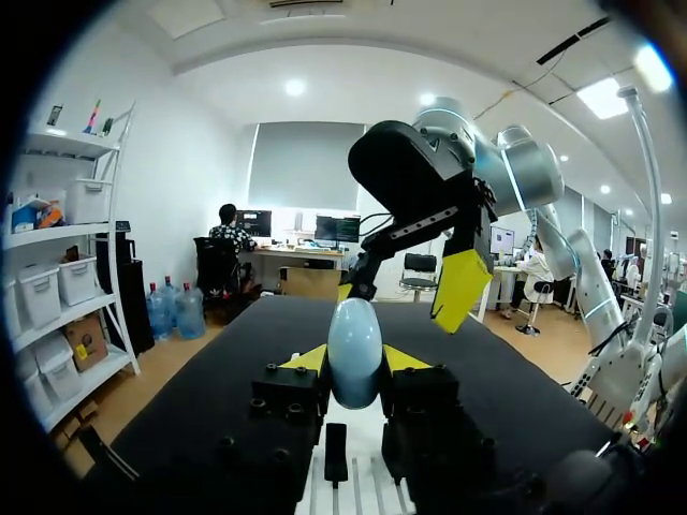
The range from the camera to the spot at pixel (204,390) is 24 centimeters.
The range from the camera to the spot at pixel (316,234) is 274 centimeters.
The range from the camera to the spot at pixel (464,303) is 10 centimeters.
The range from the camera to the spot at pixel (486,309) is 285 centimeters.
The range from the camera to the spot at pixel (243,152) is 272 centimeters.
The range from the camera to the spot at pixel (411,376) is 8 centimeters.
